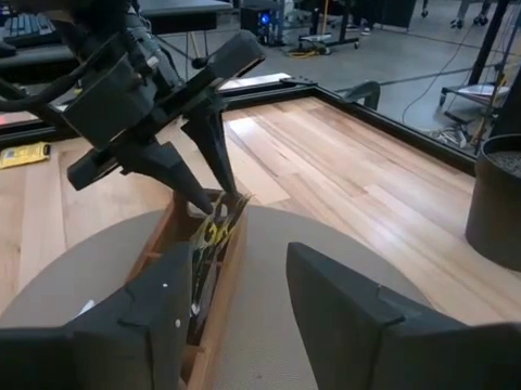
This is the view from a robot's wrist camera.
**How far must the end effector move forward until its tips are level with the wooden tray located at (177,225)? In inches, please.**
Around 9.0 inches forward.

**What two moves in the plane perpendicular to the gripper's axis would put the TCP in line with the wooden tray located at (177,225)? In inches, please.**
You'd move 1.7 inches left and 3.8 inches down.

